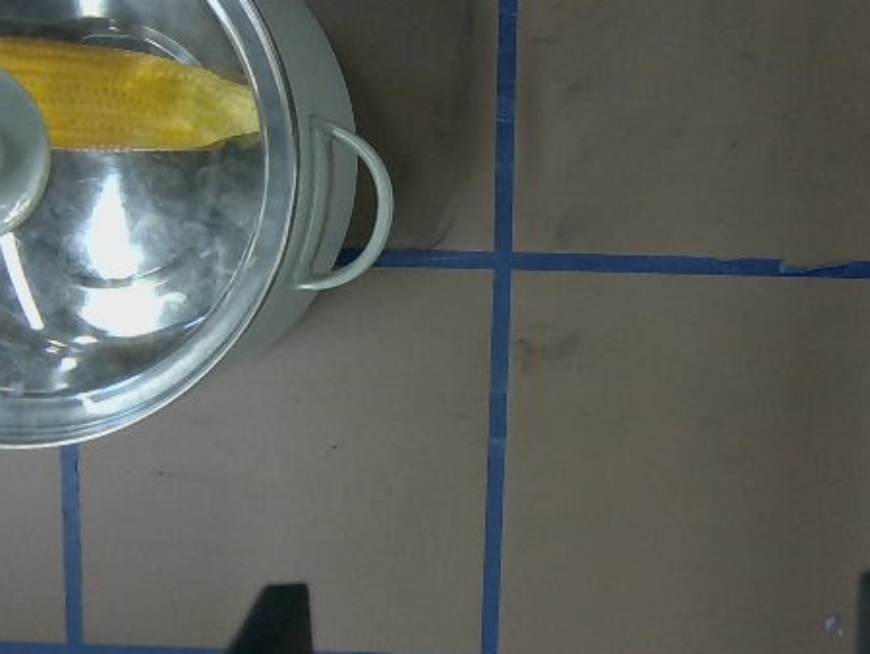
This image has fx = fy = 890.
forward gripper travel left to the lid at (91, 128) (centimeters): 24.8
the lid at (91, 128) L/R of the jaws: left
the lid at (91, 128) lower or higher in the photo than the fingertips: higher
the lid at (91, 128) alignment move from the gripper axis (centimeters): left by 20.0, then up by 9.7
